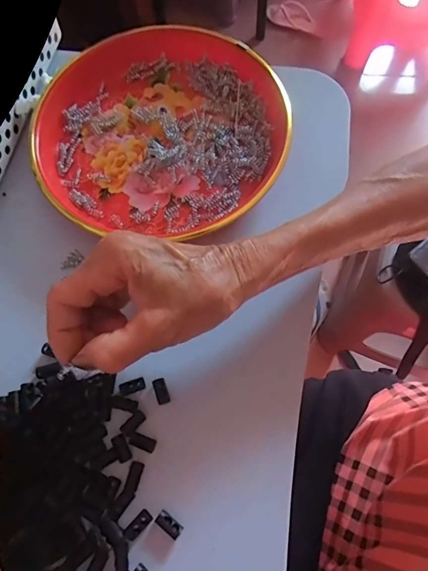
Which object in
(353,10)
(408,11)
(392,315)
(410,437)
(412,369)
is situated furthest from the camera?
(353,10)

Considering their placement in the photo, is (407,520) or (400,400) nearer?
(407,520)

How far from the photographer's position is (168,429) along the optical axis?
0.927 ft

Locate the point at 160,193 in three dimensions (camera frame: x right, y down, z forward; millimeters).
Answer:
(-46, -80, 346)

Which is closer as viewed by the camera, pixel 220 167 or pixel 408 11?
pixel 220 167

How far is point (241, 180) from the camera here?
0.343 meters

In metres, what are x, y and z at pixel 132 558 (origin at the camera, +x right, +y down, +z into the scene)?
(-0.052, 0.174, 0.253)

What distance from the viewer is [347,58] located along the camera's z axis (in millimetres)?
1363

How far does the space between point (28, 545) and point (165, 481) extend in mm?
94

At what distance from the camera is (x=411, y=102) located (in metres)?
1.460

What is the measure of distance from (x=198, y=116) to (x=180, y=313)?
0.230 meters

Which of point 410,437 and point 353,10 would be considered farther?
point 353,10

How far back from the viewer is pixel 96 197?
13.64 inches

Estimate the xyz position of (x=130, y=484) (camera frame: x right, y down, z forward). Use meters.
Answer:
(-0.057, 0.135, 0.269)

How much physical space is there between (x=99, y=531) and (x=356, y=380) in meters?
0.305

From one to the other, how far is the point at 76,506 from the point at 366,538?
0.773ft

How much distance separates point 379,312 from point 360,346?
0.181 m

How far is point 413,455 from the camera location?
33.6 cm

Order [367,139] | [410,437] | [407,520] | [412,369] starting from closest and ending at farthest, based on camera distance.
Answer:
[407,520], [410,437], [412,369], [367,139]

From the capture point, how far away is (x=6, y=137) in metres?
0.351

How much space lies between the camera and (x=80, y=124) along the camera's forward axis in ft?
1.216

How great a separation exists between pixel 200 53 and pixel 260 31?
49.40 inches

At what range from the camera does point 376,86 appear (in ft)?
4.841
